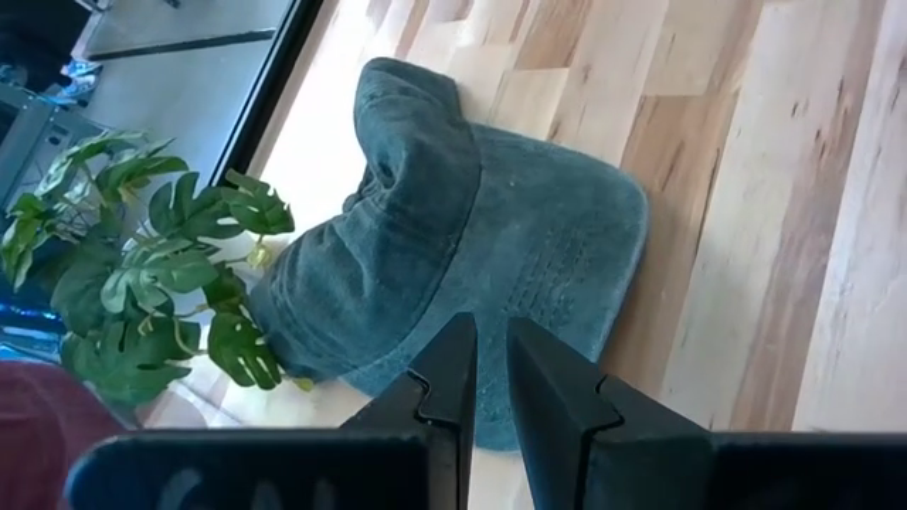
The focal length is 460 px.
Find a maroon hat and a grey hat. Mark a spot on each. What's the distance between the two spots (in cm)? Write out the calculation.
Maroon hat: at (54, 418), depth ≈ 24.9 cm
Grey hat: at (489, 225), depth ≈ 22.0 cm
Gap in the image plane ≈ 25.8 cm
Depth gap = 24.9 - 22.0 = 2.9 cm
Straight-line distance = √(gap in the image plane² + depth gap²) = √(25.8² + 2.9²) = 26.0 cm
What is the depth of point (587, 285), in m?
0.19
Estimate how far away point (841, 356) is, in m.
0.17
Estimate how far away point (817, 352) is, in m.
0.18
